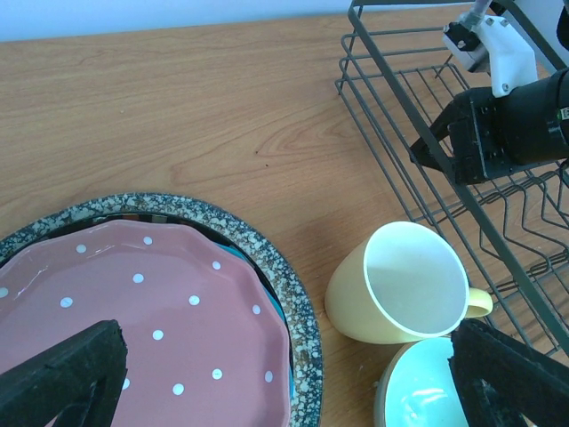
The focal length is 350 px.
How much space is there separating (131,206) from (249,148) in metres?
0.138

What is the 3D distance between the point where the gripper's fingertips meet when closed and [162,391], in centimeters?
15.1

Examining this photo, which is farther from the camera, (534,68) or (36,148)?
(36,148)

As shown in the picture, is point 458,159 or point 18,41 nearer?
point 458,159

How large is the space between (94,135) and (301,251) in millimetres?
226

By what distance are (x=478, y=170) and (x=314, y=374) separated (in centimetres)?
19.5

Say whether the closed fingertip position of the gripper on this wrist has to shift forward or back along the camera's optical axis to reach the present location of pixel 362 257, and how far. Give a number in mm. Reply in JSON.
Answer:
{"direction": "forward", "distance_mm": 140}

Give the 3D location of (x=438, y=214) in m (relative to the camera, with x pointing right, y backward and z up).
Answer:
(0.182, -0.402, 0.000)

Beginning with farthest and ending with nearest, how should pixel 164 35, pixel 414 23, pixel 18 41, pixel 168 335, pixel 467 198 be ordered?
1. pixel 414 23
2. pixel 164 35
3. pixel 18 41
4. pixel 467 198
5. pixel 168 335

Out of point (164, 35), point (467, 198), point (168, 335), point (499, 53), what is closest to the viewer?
point (168, 335)

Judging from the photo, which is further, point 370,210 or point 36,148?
point 370,210

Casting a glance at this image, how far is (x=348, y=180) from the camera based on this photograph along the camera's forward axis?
1.274 ft

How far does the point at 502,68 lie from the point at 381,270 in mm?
182

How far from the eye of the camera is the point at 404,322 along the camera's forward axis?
278mm

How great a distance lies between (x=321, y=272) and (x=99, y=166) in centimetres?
22.8

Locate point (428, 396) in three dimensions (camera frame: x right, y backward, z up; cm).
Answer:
(12.0, -27.9, -14.7)

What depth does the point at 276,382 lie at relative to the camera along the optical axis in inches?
8.71

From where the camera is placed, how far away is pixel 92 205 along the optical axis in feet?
0.911

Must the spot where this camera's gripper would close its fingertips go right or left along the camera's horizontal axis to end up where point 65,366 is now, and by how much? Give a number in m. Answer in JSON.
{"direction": "left", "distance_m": 0.045}

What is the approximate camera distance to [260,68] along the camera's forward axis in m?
0.427

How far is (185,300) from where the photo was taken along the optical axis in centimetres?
23.8

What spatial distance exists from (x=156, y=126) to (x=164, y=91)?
49 millimetres

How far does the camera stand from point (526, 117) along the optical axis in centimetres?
22.8

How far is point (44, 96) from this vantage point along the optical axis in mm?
332

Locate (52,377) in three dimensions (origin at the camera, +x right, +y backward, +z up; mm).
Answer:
(-44, -66, -31)

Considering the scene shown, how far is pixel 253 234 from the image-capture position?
1.002 ft

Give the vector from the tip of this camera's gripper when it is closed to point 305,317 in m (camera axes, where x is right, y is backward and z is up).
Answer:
(0.018, -0.193, -0.050)
